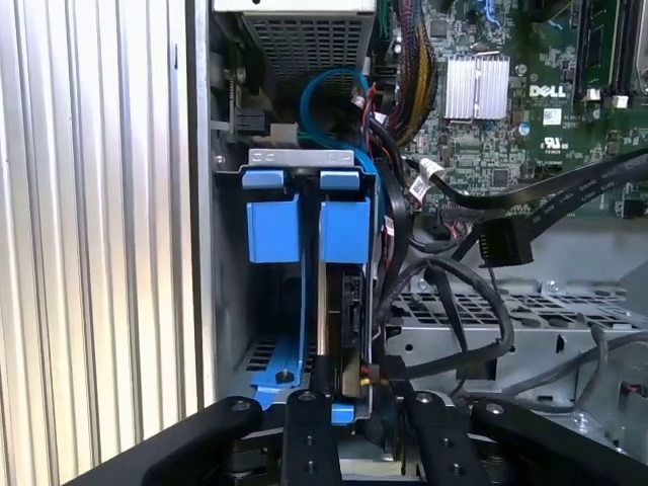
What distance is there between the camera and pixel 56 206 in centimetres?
32.2

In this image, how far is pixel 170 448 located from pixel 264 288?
0.203 m

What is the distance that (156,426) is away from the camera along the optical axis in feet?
1.134

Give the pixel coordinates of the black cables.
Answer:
(481, 287)

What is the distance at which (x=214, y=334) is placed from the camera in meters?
0.168

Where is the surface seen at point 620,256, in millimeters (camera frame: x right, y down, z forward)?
(236, 7, 316)

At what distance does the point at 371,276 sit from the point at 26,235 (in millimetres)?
304

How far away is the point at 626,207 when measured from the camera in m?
0.298

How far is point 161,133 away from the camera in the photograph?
0.316m

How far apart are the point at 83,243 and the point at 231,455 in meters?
0.291

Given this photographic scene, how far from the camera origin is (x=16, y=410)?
1.131 feet

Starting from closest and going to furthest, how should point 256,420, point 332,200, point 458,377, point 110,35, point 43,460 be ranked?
point 256,420, point 332,200, point 458,377, point 110,35, point 43,460

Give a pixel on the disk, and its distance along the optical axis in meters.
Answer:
[349, 305], 0.179 meters

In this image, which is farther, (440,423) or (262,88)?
(262,88)

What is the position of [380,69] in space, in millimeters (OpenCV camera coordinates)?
(40, -127, 285)

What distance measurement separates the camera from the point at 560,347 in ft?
0.758

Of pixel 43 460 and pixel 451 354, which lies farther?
pixel 43 460

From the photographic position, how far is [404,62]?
219 mm

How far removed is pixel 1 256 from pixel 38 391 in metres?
0.119
